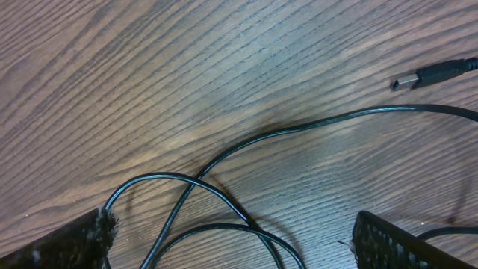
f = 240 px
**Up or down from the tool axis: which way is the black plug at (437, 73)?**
up

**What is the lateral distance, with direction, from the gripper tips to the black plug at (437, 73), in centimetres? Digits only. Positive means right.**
13.5

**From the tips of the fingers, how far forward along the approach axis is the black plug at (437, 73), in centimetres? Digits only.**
9.4

